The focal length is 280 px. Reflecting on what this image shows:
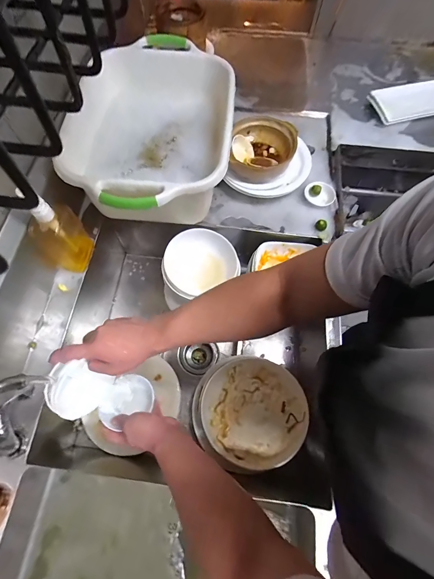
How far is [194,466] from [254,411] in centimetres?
27.3

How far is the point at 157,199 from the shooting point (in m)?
0.491

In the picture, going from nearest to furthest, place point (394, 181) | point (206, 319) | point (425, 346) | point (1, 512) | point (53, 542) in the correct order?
point (425, 346), point (206, 319), point (1, 512), point (53, 542), point (394, 181)

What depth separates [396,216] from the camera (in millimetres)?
258

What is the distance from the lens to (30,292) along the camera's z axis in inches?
22.79

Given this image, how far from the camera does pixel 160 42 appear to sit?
0.682 meters

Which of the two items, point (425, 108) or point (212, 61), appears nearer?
point (212, 61)

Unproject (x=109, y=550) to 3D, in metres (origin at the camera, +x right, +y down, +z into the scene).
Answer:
(-0.207, 0.499, 0.542)

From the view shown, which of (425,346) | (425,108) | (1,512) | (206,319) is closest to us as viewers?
(425,346)

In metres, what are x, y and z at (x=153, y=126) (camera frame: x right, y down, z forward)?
(-0.165, -0.418, 0.719)

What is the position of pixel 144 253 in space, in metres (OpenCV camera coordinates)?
(-0.227, -0.111, 0.867)

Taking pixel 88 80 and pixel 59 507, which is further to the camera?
pixel 88 80

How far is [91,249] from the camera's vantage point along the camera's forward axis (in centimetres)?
65.5

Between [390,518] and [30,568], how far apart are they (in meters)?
0.686

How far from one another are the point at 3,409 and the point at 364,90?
47.82 inches

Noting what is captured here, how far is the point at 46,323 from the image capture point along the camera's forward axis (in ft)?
1.952

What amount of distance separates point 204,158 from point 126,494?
2.566 ft

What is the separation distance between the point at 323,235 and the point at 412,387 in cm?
53.0

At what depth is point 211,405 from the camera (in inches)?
26.16

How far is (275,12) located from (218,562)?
159.4cm

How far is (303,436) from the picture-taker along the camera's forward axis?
2.032 feet

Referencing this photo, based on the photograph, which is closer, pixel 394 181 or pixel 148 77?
pixel 148 77

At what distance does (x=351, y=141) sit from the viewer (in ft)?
2.707
